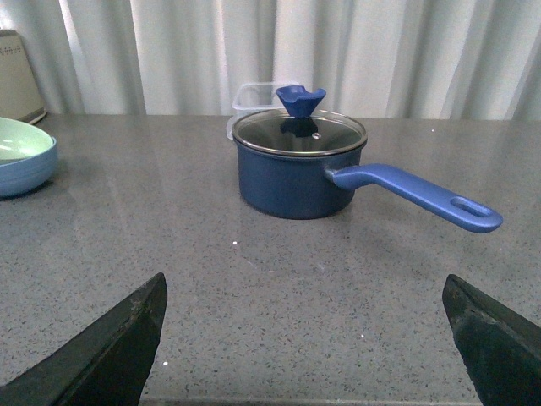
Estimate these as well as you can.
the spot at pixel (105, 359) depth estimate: 69mm
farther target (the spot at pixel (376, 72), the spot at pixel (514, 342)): the spot at pixel (376, 72)
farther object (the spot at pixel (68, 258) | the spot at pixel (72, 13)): the spot at pixel (72, 13)
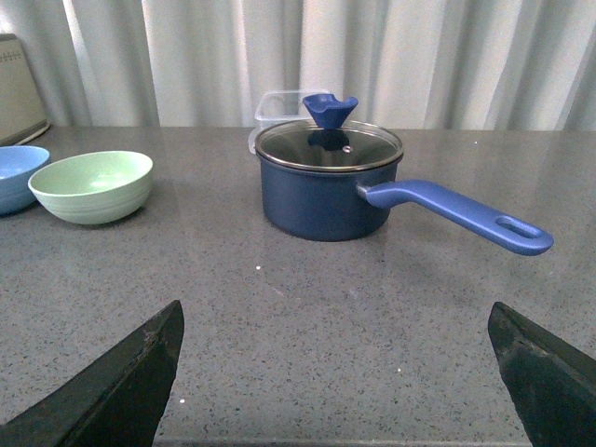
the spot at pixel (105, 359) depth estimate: 75mm
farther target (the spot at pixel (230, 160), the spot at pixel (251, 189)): the spot at pixel (230, 160)
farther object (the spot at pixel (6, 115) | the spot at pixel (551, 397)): the spot at pixel (6, 115)
